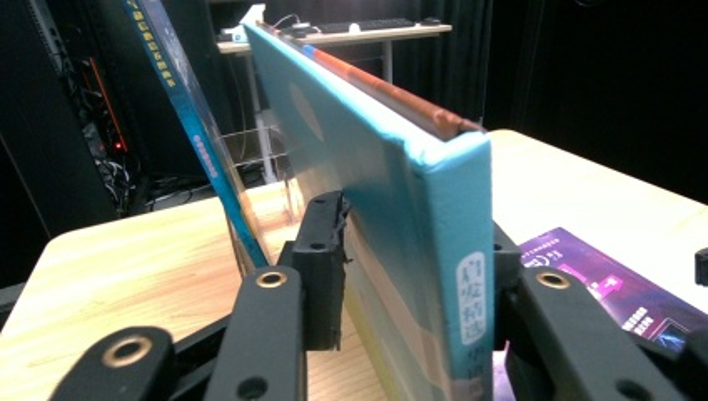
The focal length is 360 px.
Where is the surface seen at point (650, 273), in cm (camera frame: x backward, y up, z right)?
(-37.3, -7.4, 30.6)

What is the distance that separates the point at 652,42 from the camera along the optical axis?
116.5cm

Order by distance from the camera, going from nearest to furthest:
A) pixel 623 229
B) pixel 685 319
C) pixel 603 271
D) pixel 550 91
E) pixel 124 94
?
1. pixel 685 319
2. pixel 603 271
3. pixel 623 229
4. pixel 550 91
5. pixel 124 94

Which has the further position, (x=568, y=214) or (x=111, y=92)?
(x=111, y=92)

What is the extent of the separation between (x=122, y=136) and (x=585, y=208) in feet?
6.458

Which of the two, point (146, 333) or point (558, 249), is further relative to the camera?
point (558, 249)

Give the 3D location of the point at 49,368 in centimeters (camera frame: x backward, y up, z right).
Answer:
(-31.2, -14.5, -26.5)

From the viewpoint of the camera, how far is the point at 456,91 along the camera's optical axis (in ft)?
8.536

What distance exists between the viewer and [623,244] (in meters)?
0.413

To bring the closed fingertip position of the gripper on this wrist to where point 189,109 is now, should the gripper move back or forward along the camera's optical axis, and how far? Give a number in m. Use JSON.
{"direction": "forward", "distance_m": 0.094}

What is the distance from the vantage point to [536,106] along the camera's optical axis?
153.8 centimetres

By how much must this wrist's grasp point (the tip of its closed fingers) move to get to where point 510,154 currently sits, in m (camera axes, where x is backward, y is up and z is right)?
(-0.530, 0.091, 0.267)

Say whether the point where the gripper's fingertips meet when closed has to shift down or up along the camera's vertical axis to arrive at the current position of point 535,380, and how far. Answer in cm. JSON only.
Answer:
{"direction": "down", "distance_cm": 2.6}

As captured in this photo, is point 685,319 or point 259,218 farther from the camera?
point 259,218

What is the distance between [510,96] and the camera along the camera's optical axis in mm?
1557

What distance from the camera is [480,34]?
8.131ft

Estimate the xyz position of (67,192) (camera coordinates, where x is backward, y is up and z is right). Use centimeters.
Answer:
(-131.1, 3.1, -104.9)

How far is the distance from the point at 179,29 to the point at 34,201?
2.743 ft

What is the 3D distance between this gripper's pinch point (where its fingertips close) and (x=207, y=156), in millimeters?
153

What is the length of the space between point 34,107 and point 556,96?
6.374 feet

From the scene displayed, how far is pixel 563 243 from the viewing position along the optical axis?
0.347 meters

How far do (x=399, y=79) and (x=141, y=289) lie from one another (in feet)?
7.327

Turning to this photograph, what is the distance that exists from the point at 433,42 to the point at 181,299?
2.391 m

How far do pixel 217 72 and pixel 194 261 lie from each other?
1312mm

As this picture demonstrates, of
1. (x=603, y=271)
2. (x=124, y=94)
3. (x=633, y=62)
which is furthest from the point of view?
(x=124, y=94)

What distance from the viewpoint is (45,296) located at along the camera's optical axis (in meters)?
0.390

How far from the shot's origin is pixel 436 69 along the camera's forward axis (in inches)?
96.70
